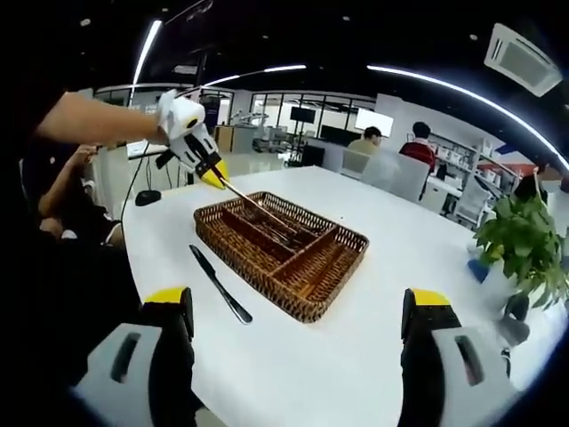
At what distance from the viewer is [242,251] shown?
37.9cm

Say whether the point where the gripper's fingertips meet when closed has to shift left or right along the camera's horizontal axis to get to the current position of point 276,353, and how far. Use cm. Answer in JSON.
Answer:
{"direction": "left", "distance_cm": 3.6}

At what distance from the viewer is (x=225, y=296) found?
27.2cm

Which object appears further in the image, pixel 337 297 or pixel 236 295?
pixel 337 297

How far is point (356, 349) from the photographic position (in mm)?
213

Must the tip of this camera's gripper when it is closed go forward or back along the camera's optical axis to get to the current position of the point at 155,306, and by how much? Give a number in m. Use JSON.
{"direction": "back", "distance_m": 0.061}

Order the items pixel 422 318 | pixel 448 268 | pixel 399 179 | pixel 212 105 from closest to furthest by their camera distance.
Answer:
pixel 422 318, pixel 448 268, pixel 399 179, pixel 212 105

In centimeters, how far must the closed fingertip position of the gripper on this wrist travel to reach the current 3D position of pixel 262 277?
17.1

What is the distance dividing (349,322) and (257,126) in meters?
5.376

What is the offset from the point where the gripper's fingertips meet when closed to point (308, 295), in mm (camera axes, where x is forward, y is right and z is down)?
(170, 11, 97)

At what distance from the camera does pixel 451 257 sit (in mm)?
469

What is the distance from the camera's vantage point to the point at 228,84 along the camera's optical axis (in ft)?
16.577

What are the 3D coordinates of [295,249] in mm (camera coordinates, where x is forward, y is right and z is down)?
(405, 2, 92)

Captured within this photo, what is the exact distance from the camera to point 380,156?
1.190m

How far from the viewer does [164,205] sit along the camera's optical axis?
490mm

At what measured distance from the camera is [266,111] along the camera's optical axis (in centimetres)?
551.4

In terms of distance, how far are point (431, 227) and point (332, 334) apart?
727 mm

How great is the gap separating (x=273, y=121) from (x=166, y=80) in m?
4.035

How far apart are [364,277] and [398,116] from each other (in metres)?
5.098

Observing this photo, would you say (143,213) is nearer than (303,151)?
Yes

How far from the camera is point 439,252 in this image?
1.631ft

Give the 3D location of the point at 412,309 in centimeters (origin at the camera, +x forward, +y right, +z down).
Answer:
(7.4, 6.3, 5.4)

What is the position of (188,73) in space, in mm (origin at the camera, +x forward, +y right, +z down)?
(3745, -3085, -3906)

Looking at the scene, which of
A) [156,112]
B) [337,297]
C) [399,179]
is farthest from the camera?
[399,179]

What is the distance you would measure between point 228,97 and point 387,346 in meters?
6.698

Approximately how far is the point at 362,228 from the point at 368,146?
1928 millimetres

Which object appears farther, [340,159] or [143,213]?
[340,159]
